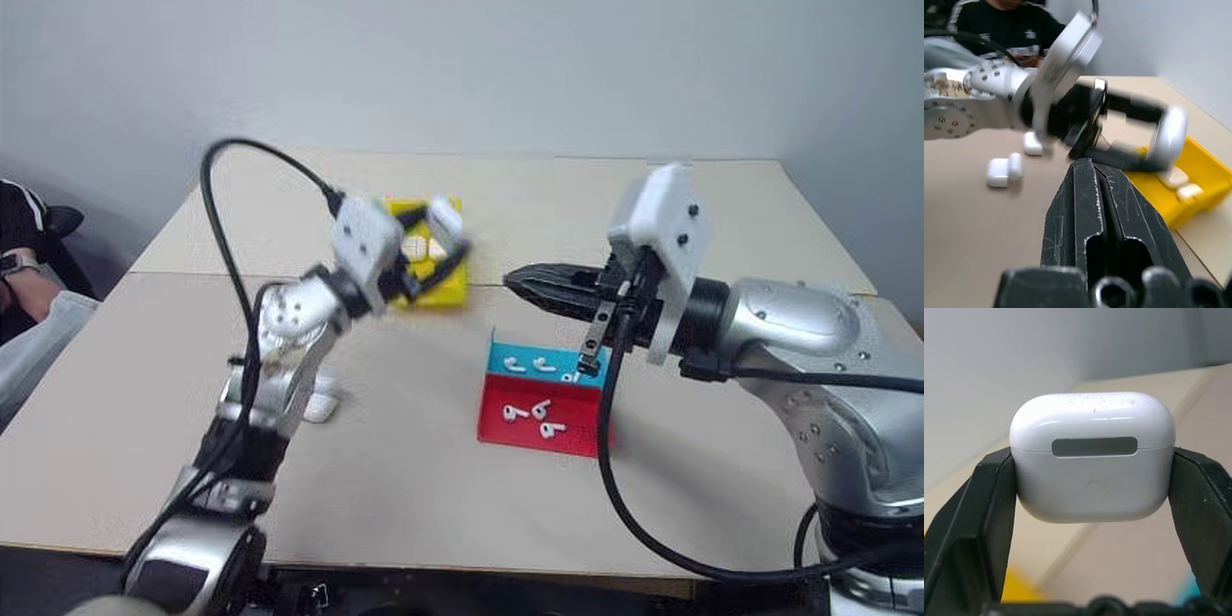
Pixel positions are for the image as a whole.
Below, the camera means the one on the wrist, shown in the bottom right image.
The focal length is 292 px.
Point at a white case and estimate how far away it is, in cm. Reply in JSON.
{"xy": [1092, 458], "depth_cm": 8.5}
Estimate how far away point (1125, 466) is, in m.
0.085
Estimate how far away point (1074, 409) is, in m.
0.084
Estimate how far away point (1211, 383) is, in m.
0.587
